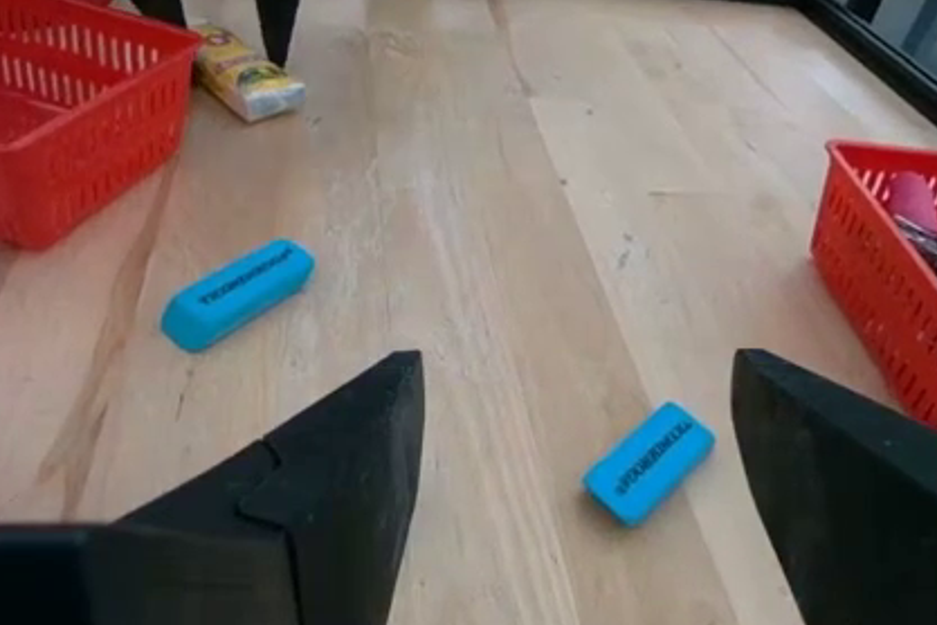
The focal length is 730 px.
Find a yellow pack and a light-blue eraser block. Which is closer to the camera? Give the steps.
Yellow pack: at (241, 77), depth: about 37.9 cm
Light-blue eraser block: at (661, 453), depth: about 24.5 cm
Compare the depths: 24.5 < 37.9
Closer: light-blue eraser block
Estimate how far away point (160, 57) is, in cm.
33.0
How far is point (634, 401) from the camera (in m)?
0.275
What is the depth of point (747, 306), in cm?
32.9
